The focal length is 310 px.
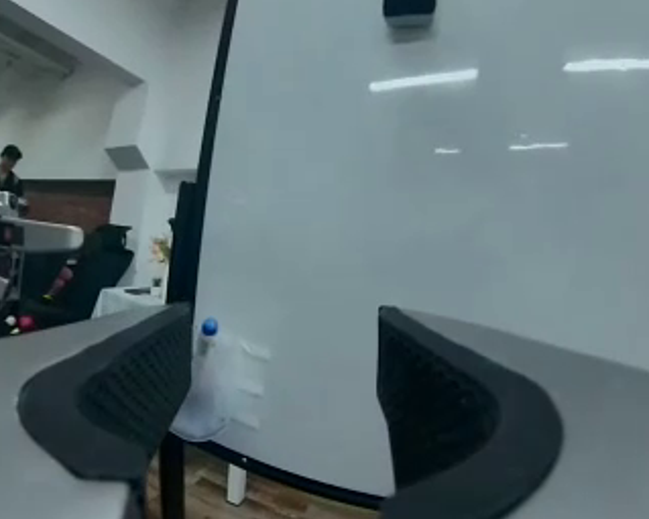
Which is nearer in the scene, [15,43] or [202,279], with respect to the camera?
[202,279]

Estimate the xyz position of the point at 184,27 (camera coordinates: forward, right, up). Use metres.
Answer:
(1.902, -1.173, 1.891)

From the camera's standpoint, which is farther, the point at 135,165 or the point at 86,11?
the point at 135,165

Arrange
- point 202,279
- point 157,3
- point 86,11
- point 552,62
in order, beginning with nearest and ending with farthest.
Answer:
point 552,62
point 202,279
point 86,11
point 157,3

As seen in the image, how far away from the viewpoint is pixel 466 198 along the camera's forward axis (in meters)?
0.27

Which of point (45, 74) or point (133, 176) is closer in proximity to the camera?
point (133, 176)

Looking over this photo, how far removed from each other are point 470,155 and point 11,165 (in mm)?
3550

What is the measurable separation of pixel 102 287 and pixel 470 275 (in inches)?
71.32

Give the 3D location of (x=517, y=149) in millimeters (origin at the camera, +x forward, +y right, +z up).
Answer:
(253, 181, 89)

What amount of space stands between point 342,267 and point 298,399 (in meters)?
0.14

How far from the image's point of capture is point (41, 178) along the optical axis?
252.1cm

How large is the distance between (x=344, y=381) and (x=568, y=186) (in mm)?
271

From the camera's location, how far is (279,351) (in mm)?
328

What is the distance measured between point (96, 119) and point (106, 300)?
2071 millimetres

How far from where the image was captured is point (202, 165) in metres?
0.35

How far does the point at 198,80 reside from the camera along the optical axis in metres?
1.87

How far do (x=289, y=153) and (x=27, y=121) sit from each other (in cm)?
486.3

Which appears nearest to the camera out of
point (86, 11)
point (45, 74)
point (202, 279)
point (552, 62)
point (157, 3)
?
point (552, 62)

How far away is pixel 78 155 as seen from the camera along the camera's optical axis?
7.546 feet

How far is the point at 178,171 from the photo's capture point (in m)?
1.97

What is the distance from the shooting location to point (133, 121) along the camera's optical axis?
1.79m

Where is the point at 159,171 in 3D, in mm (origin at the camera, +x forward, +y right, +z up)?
(2010, -1218, 594)

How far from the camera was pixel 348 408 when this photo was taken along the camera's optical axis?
1.017ft
